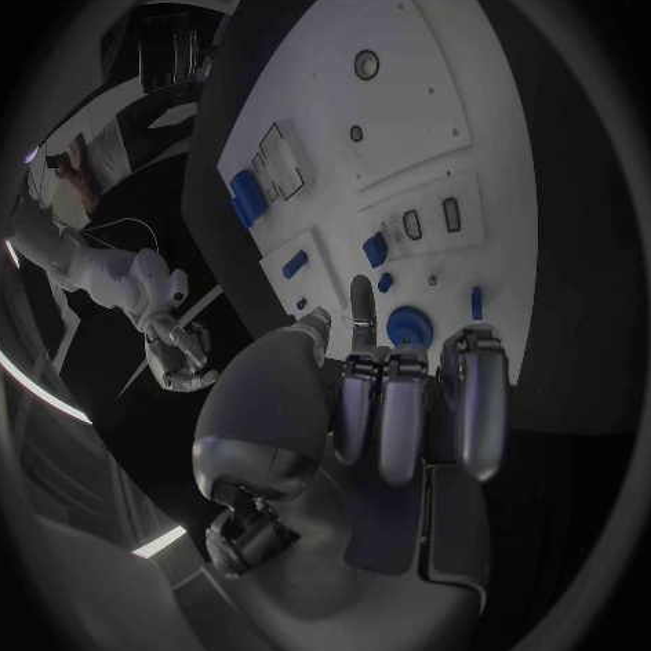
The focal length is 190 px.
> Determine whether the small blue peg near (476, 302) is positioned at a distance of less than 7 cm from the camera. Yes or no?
no
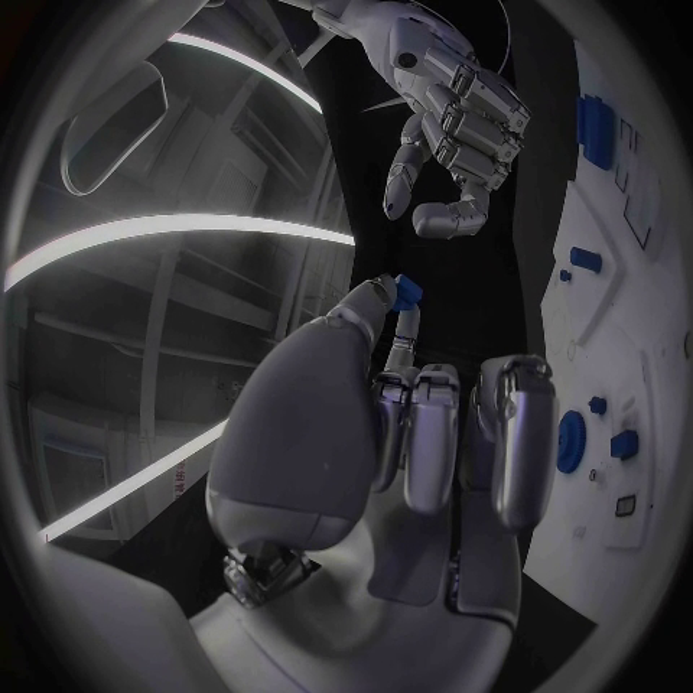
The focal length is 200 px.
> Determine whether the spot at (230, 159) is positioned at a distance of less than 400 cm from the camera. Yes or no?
yes
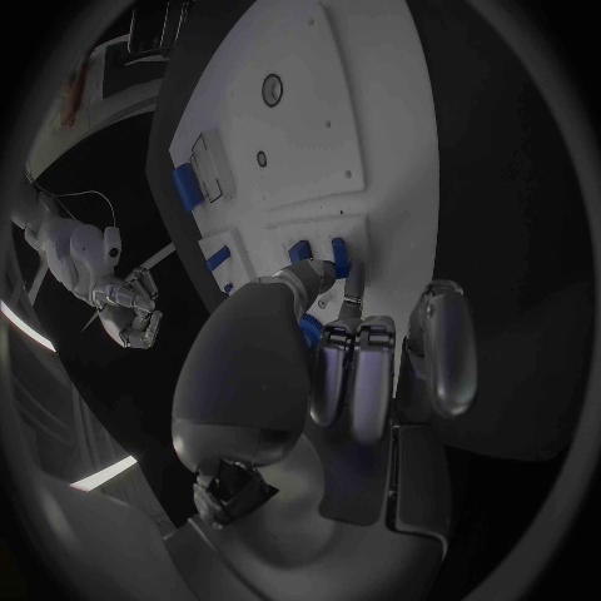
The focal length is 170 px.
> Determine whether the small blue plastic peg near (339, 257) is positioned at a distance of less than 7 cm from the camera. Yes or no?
no
